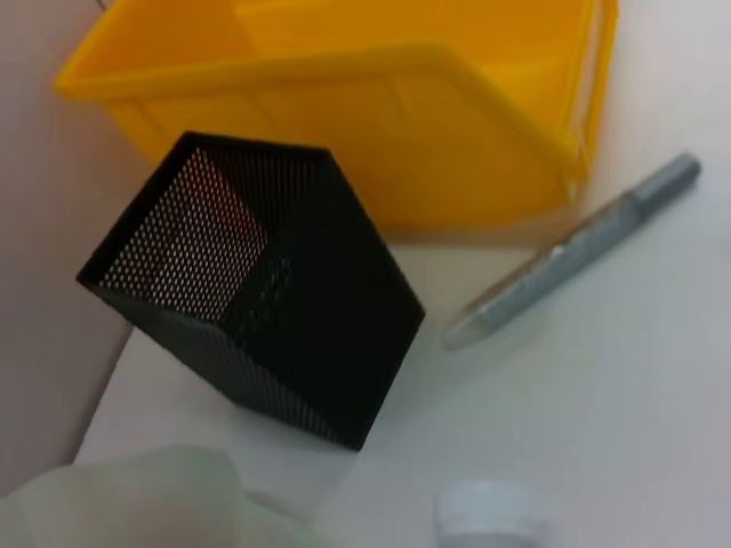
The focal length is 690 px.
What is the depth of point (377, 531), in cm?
26.6
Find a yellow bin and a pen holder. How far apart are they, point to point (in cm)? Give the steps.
Yellow bin: pixel (455, 109), depth ~ 25.7 cm
Pen holder: pixel (326, 297), depth ~ 24.8 cm
Gap across the image ~ 8.4 cm
Depth gap = 25.7 - 24.8 = 0.9 cm
Distance = sqrt(gap across the image**2 + depth gap**2) = sqrt(8.4**2 + 0.9**2) = 8.4 cm
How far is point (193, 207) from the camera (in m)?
0.279
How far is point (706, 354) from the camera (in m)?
0.257
